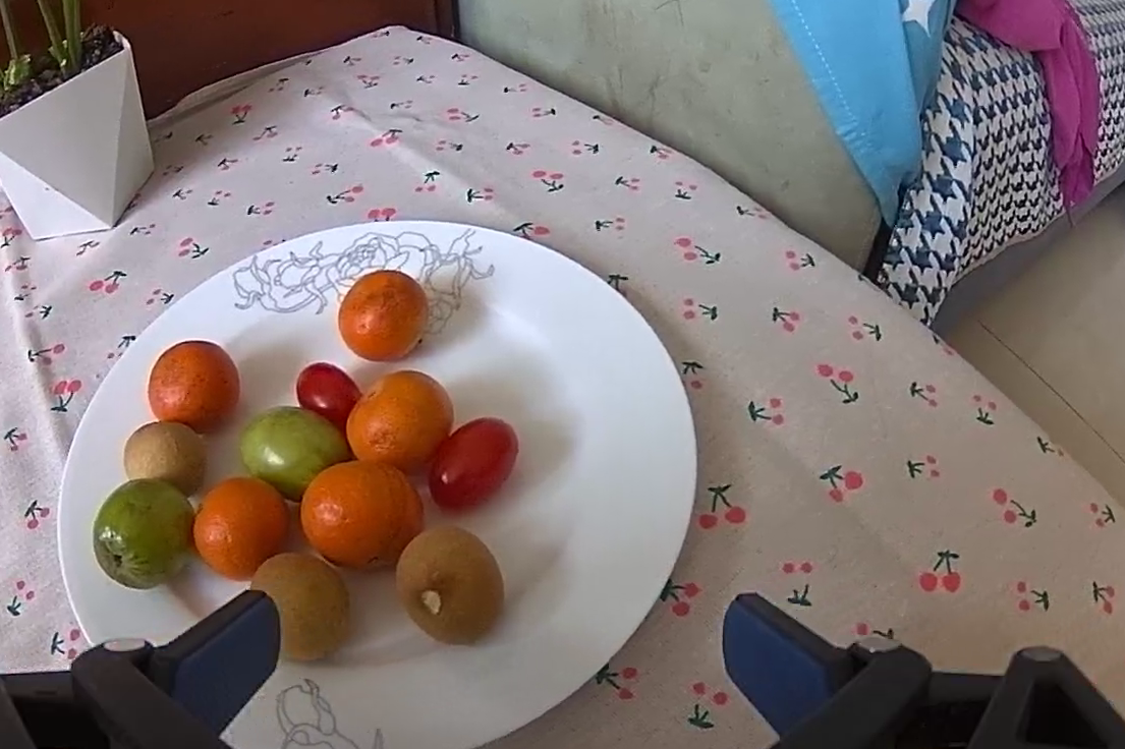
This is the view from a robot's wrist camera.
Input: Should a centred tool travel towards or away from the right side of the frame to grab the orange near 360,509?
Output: away from
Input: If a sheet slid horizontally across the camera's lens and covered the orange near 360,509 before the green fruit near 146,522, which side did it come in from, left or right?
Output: right
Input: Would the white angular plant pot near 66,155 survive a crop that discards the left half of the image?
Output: no
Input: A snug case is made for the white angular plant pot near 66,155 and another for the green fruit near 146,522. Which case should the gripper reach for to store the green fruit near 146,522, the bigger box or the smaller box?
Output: the smaller box
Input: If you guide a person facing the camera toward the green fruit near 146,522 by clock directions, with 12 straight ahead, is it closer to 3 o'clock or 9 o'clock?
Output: 3 o'clock
